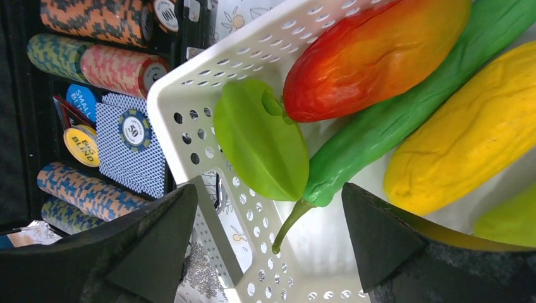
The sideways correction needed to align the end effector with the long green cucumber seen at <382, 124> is seven centimetres right.
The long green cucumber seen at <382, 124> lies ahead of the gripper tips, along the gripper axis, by four centimetres.
